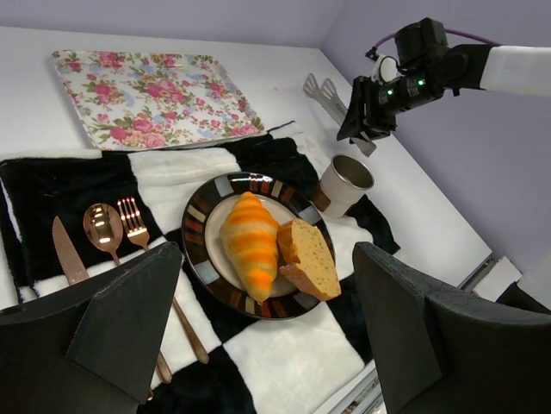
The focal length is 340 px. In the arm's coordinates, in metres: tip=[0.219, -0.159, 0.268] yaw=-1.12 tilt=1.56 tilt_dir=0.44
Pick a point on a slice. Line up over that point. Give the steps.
Slice: at (311, 271)
Spot straight below the gripper: (166, 373)
Gap right in the image ≈ 0.140 m
Gap up in the image ≈ 0.115 m
Image right, in the arm's axes = (cos(yaw), sin(yaw)) = (cos(-1.12), sin(-1.12)) = (0.436, -0.900)
Image up, in the arm's axes = (-sin(yaw), cos(yaw)) = (0.900, 0.436)
Move = gap right · image right + gap up · image up = 0.140 · (0.436, -0.900) + 0.115 · (0.900, 0.436) = (0.165, -0.076) m
Goal = tip + move = (0.219, -0.159) + (0.165, -0.076) = (0.384, -0.235) m
Length of the move = √(0.165² + (-0.076)²) = 0.182 m
Lined up to begin with (within 0.02 m)? 0.182 ≥ 0.02, so no
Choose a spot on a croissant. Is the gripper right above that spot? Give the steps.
Croissant: at (250, 228)
Spot straight below the gripper: (166, 373)
Gap right in the image ≈ 0.062 m
Gap up in the image ≈ 0.161 m
Image right, in the arm's axes = (cos(yaw), sin(yaw)) = (cos(-1.12), sin(-1.12)) = (0.436, -0.900)
Image up, in the arm's axes = (-sin(yaw), cos(yaw)) = (0.900, 0.436)
Move = gap right · image right + gap up · image up = 0.062 · (0.436, -0.900) + 0.161 · (0.900, 0.436) = (0.172, 0.014) m
Goal = tip + move = (0.219, -0.159) + (0.172, 0.014) = (0.391, -0.145) m
Length of the move = √(0.172² + 0.014²) = 0.173 m
Lined up (within 0.02 m)? 0.173 ≥ 0.02, so no
